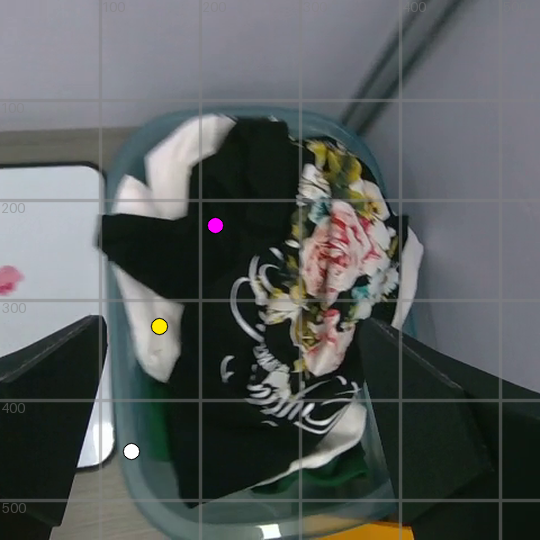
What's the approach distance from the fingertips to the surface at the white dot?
roughly 2.9 centimeters
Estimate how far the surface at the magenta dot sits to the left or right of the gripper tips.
left: 1.7 centimeters
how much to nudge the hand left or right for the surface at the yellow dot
left: 6.7 centimeters
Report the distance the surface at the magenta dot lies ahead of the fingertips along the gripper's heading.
roughly 16.9 centimeters
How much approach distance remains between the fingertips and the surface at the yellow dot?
roughly 12.5 centimeters
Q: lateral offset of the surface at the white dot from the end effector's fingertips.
left: 8.2 centimeters
